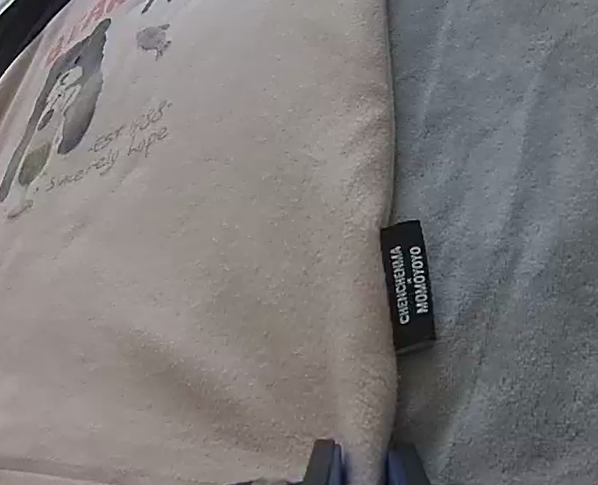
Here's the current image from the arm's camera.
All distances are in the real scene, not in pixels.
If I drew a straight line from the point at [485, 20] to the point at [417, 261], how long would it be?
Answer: roughly 8.6 centimetres
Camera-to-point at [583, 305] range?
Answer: roughly 13.2 centimetres
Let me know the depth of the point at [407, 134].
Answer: roughly 18.7 centimetres
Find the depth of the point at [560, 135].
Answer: roughly 15.5 centimetres
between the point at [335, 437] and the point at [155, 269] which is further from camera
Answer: the point at [155, 269]
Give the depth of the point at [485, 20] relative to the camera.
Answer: roughly 18.9 centimetres
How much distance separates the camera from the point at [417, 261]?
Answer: roughly 15.7 centimetres
